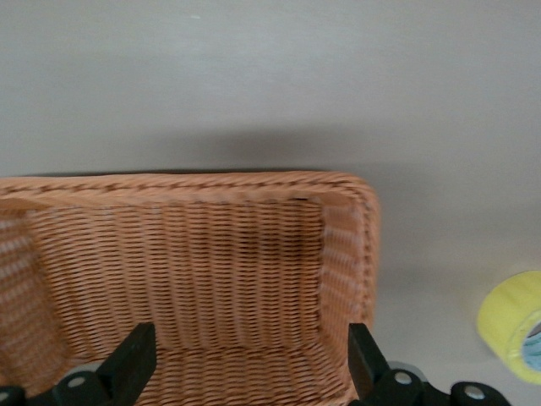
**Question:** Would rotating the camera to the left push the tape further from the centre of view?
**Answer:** yes

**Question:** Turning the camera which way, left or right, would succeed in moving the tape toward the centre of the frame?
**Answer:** right

